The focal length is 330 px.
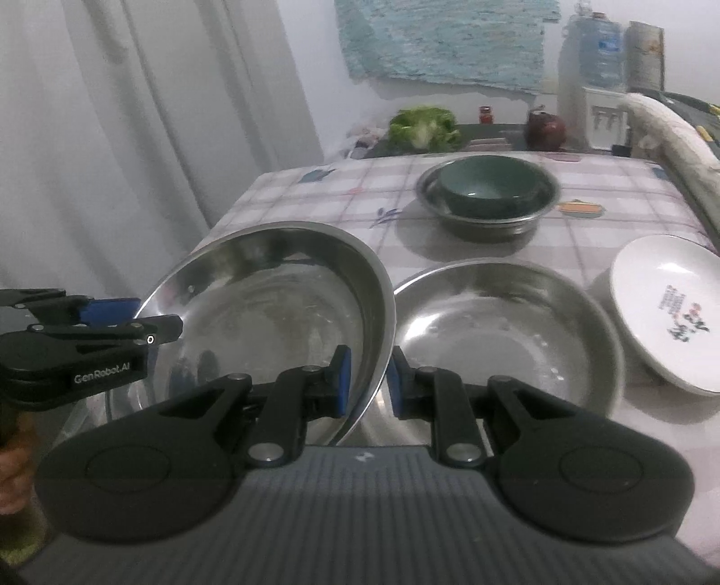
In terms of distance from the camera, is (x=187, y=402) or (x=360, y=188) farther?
(x=360, y=188)

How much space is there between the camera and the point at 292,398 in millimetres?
78

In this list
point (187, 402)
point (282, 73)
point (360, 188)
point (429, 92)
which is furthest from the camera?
point (429, 92)

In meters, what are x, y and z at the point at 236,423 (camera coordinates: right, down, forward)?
(-0.032, 0.037, 0.073)

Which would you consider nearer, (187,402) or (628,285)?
(187,402)

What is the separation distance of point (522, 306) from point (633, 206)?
274 millimetres

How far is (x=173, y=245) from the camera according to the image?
4.299ft

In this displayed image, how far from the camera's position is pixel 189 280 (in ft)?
0.70

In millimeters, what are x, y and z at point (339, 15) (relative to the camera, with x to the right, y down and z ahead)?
(-168, -1675, 1690)

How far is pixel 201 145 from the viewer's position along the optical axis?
1338 millimetres

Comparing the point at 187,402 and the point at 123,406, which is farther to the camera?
the point at 123,406

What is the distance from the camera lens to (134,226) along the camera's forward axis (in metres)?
1.08

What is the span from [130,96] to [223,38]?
659 mm

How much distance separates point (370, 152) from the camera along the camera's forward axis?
784mm

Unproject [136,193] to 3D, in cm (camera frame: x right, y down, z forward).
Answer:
(-90.8, -32.2, 107.8)

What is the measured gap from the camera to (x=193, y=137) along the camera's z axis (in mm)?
1282

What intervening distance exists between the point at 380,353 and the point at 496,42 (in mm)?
2104

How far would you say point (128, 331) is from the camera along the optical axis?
5.70 inches

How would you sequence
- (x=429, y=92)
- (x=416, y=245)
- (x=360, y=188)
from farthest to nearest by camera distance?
(x=429, y=92) → (x=360, y=188) → (x=416, y=245)

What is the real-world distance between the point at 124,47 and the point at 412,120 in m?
1.15

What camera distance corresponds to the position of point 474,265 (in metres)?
0.28

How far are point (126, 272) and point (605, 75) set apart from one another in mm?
2452

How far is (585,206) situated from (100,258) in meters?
1.40
